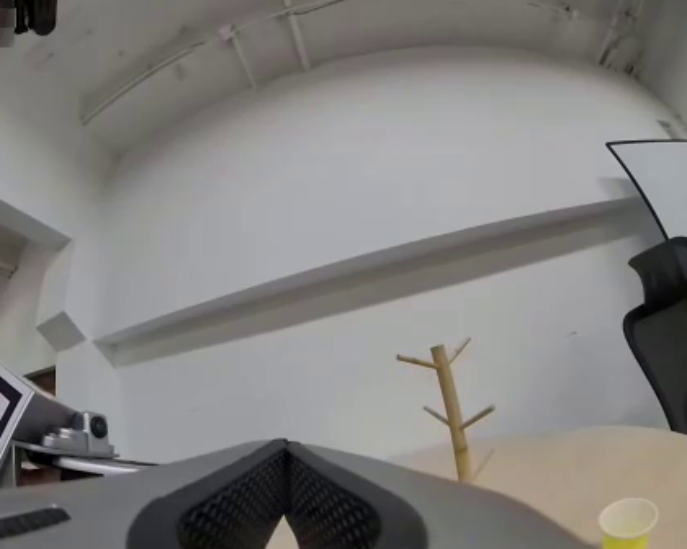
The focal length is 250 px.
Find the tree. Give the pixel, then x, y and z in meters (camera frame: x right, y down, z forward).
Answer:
(453, 406), at (0.167, 0.181, 0.324)

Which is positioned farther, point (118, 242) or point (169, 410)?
point (118, 242)

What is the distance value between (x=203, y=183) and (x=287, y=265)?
0.744m

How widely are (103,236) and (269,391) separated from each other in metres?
1.481

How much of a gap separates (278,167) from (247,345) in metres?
0.861

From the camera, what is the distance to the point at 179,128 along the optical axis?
4.866ft

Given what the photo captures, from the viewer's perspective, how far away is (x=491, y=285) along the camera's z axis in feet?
3.328

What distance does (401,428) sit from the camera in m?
0.815

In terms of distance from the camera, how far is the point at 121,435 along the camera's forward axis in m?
0.783

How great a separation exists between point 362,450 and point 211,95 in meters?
2.349

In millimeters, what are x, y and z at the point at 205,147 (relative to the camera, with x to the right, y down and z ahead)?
(-801, -817, 1313)

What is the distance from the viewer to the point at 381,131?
1.203m

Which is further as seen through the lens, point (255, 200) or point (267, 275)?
point (255, 200)

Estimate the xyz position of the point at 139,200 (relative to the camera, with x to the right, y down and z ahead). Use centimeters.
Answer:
(-123.9, -52.6, 121.8)

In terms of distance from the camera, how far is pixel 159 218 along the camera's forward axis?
1.124 metres

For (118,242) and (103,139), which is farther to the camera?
(103,139)

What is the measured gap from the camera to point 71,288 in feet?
2.688

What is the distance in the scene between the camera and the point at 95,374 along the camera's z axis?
0.805 metres

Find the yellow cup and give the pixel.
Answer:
(628, 531)
